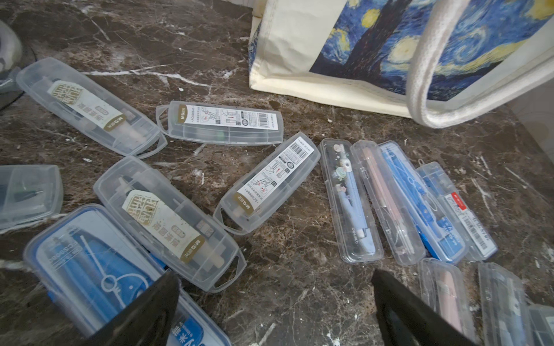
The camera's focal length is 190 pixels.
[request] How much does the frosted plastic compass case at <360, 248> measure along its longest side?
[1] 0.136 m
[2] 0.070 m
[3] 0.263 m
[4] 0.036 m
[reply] [1] 0.136 m
